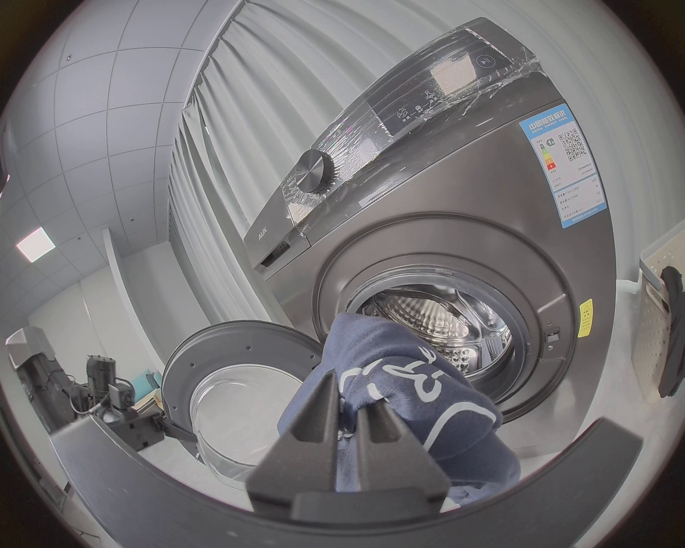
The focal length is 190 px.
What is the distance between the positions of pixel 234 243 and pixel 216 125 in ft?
3.313

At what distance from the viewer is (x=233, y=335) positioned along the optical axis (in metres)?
0.321

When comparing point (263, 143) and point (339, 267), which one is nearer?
point (339, 267)

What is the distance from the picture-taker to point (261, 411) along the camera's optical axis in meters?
0.323

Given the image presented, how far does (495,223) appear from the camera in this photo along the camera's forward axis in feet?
0.515

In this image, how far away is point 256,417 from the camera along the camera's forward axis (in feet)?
1.041

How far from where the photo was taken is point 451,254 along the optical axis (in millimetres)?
203

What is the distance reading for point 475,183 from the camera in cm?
15.1

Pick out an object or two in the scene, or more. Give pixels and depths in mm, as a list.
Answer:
- drum (435,320): 570 mm

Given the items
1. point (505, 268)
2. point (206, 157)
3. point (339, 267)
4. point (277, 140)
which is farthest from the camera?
point (206, 157)

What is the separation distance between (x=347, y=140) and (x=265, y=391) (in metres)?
0.462

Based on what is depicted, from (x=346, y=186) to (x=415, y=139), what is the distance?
9.9cm

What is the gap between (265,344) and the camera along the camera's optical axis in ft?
1.112

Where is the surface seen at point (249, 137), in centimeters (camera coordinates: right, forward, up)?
(-59.9, 94.5, 87.1)

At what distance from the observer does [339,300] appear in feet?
1.115

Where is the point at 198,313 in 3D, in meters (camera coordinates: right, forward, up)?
(-2.821, 3.017, -0.773)

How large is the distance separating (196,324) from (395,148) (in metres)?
4.153

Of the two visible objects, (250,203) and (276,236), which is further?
(250,203)
